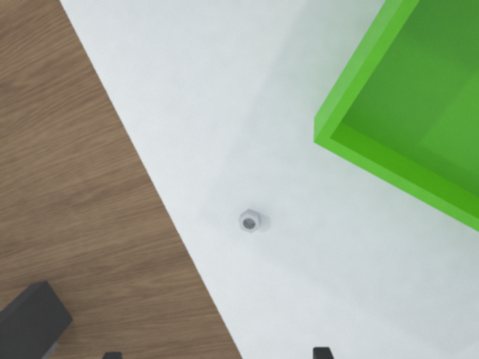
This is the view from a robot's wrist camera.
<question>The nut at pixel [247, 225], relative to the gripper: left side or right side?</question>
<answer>Right</answer>
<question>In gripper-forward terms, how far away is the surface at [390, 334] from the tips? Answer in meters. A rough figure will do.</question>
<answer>0.22m</answer>
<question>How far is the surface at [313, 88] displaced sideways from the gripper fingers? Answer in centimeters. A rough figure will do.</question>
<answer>7cm right</answer>
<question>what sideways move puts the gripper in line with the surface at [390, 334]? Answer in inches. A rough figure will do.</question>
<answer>7in right</answer>
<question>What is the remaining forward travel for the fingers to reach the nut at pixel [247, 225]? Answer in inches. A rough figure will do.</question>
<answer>8in</answer>
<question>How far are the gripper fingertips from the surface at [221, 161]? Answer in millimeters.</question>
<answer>209mm</answer>
